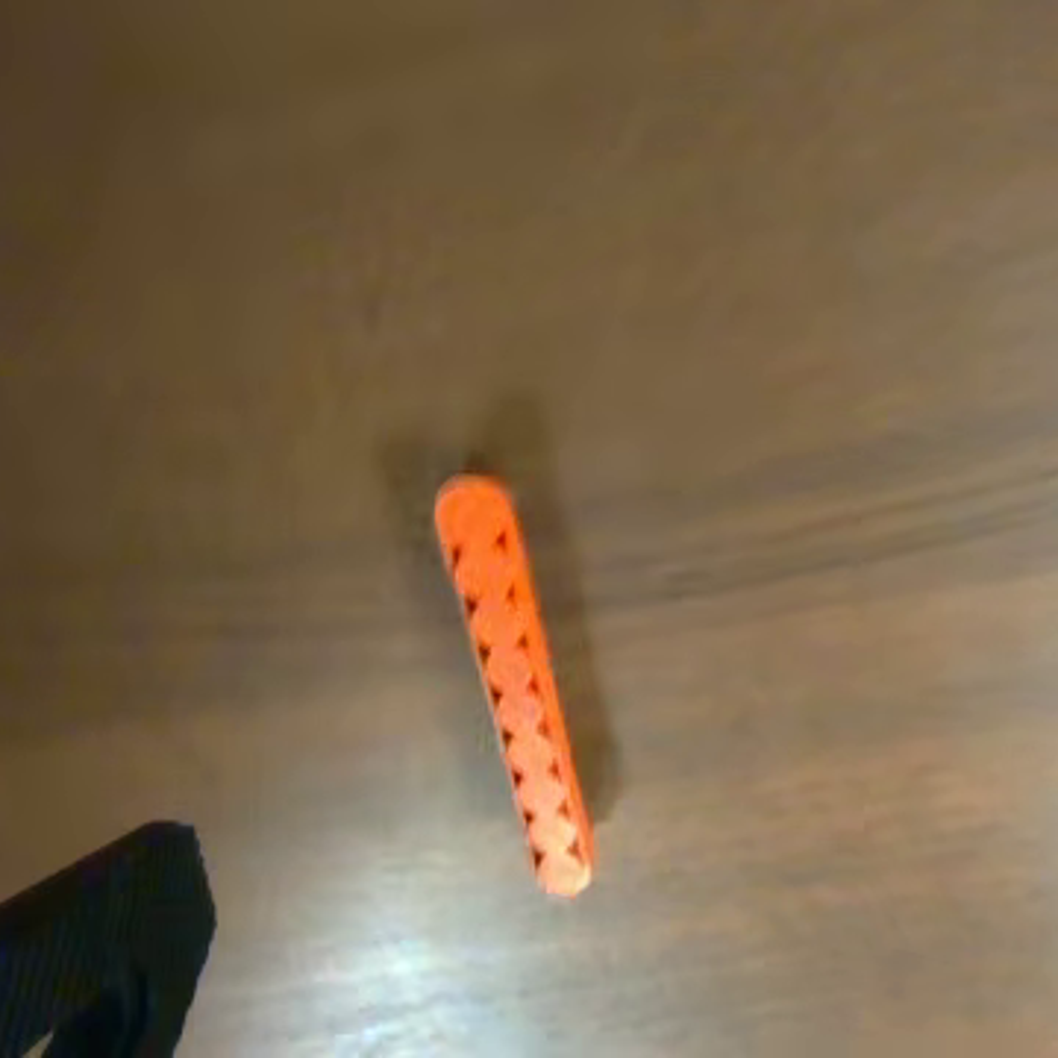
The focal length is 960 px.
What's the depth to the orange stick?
I'd estimate 24.5 cm.
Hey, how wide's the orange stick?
About 1.8 cm across.
